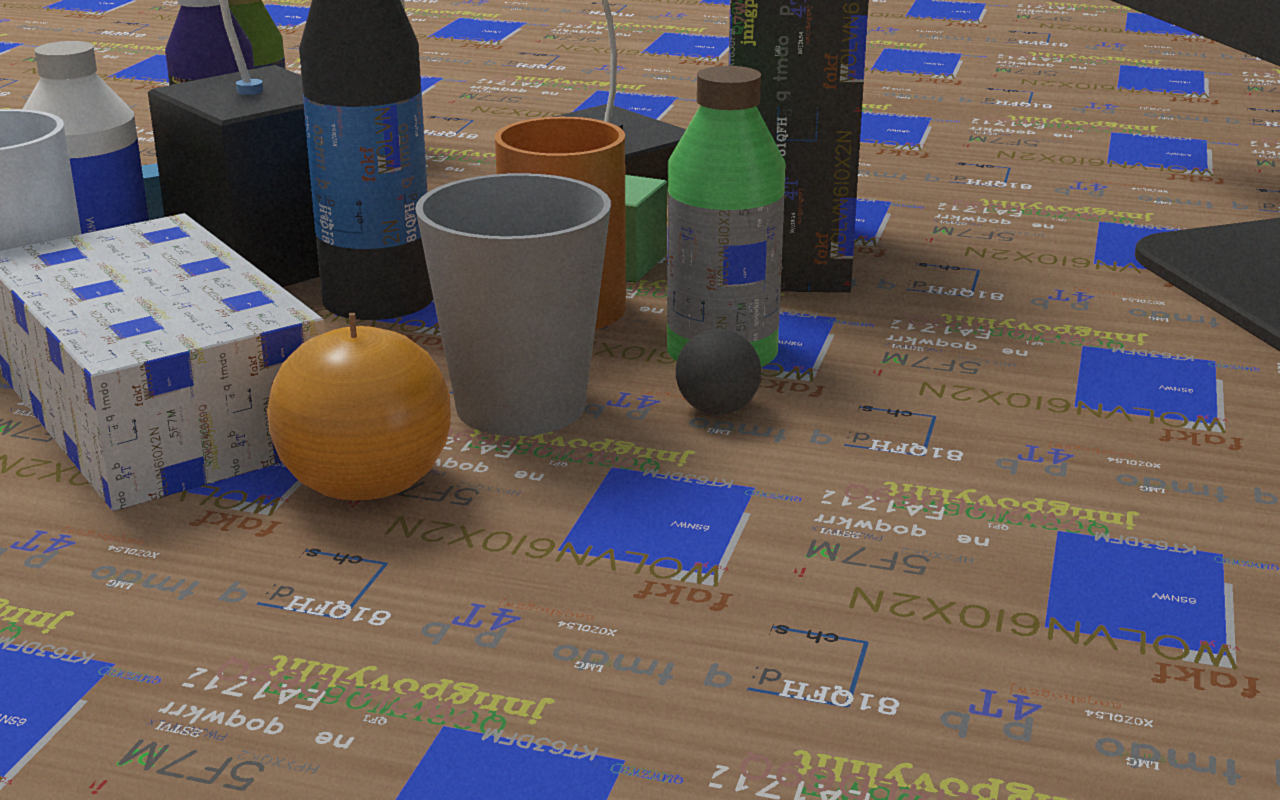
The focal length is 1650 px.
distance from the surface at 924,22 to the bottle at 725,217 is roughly 760 millimeters
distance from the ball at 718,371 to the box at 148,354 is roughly 246 millimeters
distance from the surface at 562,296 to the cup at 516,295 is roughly 21 millimeters
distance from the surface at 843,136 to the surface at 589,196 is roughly 175 millimeters
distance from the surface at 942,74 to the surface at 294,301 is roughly 730 millimeters
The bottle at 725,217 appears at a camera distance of 775 millimeters.
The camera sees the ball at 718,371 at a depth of 744 millimeters.
